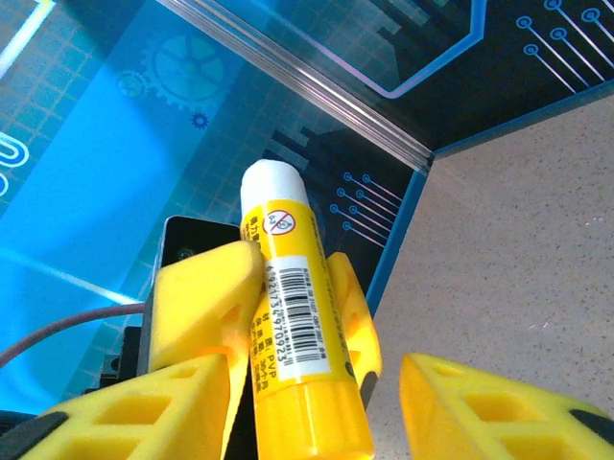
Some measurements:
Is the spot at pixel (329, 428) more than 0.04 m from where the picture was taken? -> Yep.
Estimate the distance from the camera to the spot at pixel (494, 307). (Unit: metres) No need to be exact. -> 0.45
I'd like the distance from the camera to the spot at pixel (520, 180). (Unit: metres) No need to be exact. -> 0.52
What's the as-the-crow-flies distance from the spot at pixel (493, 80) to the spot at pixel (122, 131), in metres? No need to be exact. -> 0.59
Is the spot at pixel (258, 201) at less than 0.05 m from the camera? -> Nope.
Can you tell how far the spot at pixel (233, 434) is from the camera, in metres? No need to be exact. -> 0.13
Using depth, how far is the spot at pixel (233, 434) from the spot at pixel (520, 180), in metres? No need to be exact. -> 0.52
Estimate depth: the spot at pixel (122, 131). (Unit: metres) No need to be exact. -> 0.61
